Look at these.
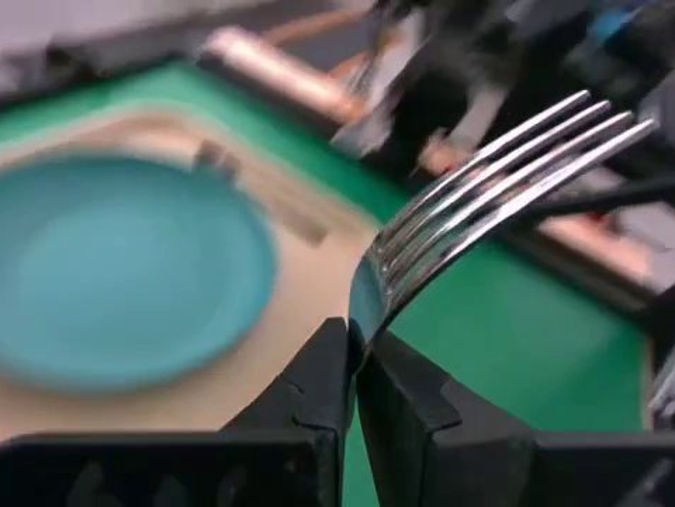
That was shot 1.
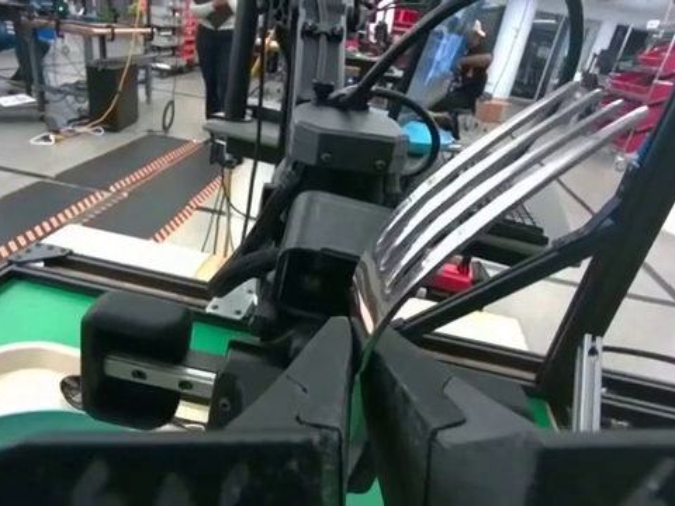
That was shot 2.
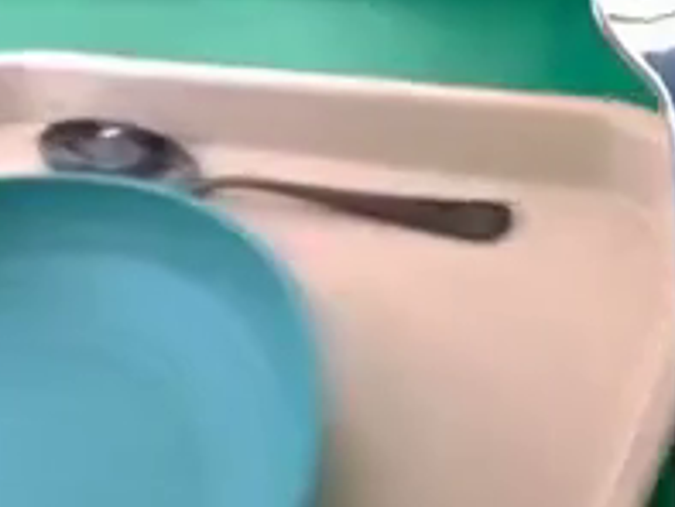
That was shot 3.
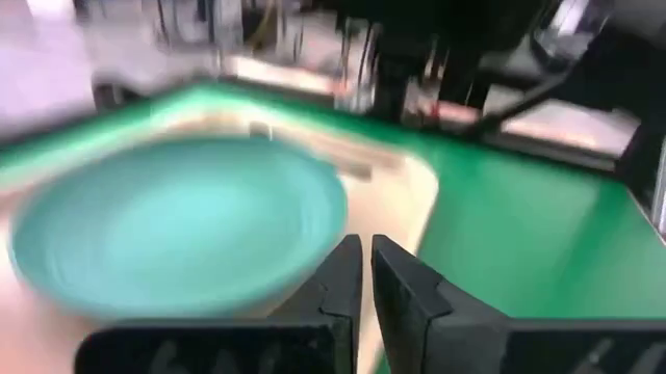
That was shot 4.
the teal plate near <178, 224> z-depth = 12.3 inches
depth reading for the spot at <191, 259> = 11.1 inches
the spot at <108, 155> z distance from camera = 13.4 inches
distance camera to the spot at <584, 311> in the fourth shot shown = 11.6 inches
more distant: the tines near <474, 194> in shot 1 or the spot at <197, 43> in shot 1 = the spot at <197, 43> in shot 1
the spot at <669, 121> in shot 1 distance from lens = 31.8 inches
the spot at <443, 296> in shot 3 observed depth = 13.8 inches
